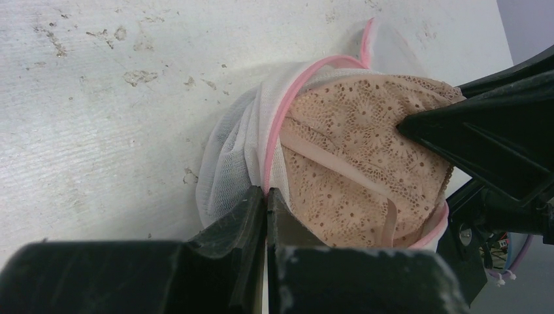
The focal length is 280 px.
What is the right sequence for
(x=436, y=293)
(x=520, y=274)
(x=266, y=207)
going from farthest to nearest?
(x=520, y=274) → (x=266, y=207) → (x=436, y=293)

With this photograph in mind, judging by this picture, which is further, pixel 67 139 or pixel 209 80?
pixel 209 80

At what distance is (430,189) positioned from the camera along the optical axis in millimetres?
189

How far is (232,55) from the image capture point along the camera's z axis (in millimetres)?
237

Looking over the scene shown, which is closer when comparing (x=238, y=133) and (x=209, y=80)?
(x=238, y=133)

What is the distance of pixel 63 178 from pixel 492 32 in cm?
65.0

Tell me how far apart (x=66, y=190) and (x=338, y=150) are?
169 mm

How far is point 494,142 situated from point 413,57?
24.0cm

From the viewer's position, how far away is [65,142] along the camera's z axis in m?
0.174

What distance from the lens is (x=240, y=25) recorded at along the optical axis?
244mm

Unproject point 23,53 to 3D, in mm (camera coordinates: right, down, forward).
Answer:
(-152, -64, 168)

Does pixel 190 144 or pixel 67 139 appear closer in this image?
pixel 67 139

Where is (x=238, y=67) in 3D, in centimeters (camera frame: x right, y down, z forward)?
(-3.1, -7.9, 23.9)

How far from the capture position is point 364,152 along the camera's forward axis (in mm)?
179

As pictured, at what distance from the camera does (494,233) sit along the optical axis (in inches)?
16.09

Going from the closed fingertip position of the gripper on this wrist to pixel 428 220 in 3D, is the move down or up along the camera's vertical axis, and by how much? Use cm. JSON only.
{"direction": "down", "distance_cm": 2.3}

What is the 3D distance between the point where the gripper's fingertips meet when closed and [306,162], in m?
0.032

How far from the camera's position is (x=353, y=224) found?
0.588ft

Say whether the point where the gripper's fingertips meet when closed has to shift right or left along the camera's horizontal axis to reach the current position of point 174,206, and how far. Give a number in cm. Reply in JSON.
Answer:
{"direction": "left", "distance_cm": 6.7}

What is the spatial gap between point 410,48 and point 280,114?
0.996 ft

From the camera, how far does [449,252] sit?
35.9cm

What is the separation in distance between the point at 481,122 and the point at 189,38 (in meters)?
0.209

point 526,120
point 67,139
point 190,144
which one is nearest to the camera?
point 526,120

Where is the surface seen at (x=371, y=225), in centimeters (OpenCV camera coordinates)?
(6.2, 4.2, 18.1)

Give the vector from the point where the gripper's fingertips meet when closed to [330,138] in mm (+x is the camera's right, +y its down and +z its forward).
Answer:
(38, -30, 20)

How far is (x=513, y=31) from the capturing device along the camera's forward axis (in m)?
0.544

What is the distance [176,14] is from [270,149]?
151mm
